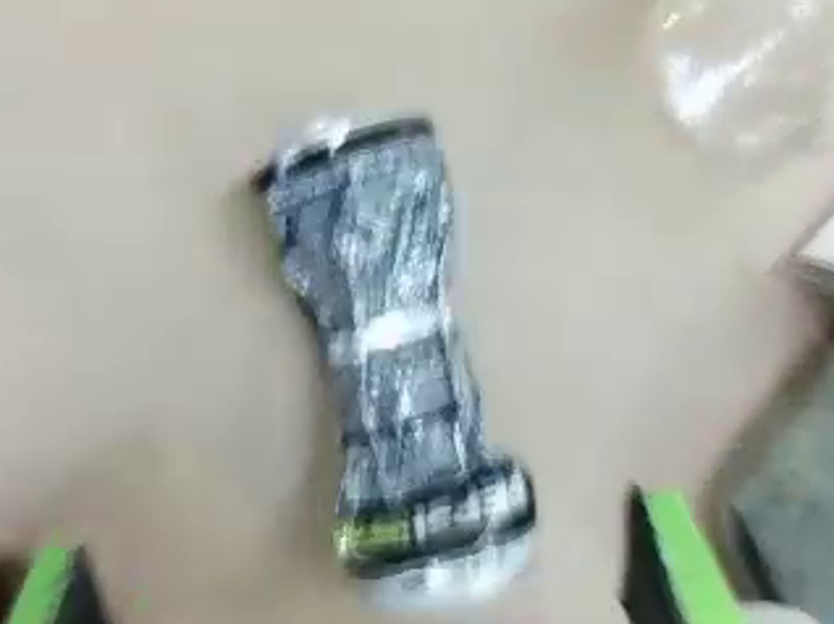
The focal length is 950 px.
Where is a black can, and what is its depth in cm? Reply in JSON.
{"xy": [399, 391], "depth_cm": 25.1}
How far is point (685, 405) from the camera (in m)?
0.305
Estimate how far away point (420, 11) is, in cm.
30.7
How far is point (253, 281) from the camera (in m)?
0.294
